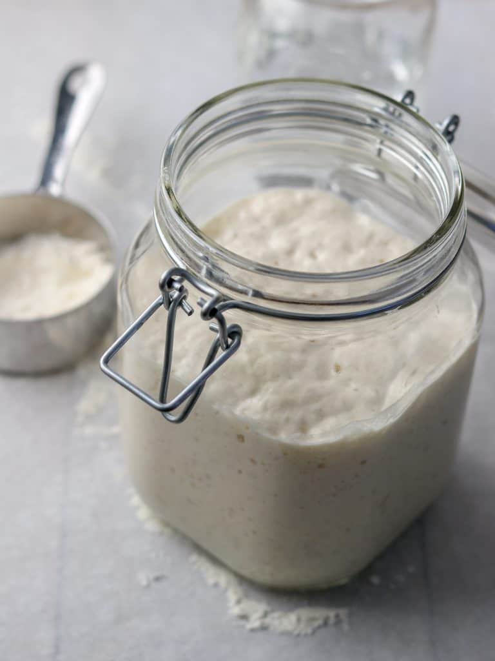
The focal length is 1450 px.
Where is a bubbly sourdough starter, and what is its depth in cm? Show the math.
Pixel: (303, 407)
Edge pixels: (240, 572), (372, 219)
Size in the image = √((372 − 240)² + (572 − 219)²) = 377 px
Actual size ≈ 12.3 cm
Depth = focal length × actual size / size in the image = 1450 × 12.3 / 377 = 47.3 cm
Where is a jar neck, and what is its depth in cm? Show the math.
Pixel: (347, 132)
Edge pixels: (162, 169), (463, 214)
Size in the image = √((463 − 162)² + (214 − 169)²) = 304 px
Actual size ≈ 9.8 cm
Depth = focal length × actual size / size in the image = 1450 × 9.8 / 304 = 46.7 cm
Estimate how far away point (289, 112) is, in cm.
49.6
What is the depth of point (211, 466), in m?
0.472
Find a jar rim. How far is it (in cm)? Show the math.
Pixel: (303, 276)
Edge pixels: (160, 175), (464, 215)
Size in the image = √((464 − 160)² + (215 − 175)²) = 307 px
Actual size ≈ 9.2 cm
Depth = focal length × actual size / size in the image = 1450 × 9.2 / 307 = 43.5 cm
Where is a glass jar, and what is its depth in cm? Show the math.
Pixel: (296, 337)
Edge pixels: (272, 583), (323, 83)
Size in the image = √((323 − 272)² + (583 − 83)²) = 503 px
Actual size ≈ 16.2 cm
Depth = focal length × actual size / size in the image = 1450 × 16.2 / 503 = 46.7 cm
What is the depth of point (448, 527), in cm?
54.1
